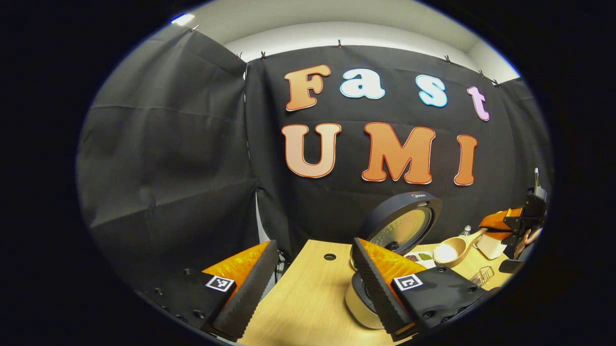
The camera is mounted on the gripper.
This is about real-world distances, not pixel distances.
**How far would I have to move to get from point x=212, y=235 to point x=311, y=213 in a straight line?**
Roughly 0.543 m.

**How far is point x=234, y=92 located from point x=359, y=117?**
Close to 0.725 m.

**Point x=311, y=213 is how far from the camera?**
About 0.869 m.

**From the camera, how far is point x=234, y=92?**
The camera is 0.765 m from point x=234, y=92.

**At what distance from the camera does point x=219, y=103 appear?**
That's 0.668 m.

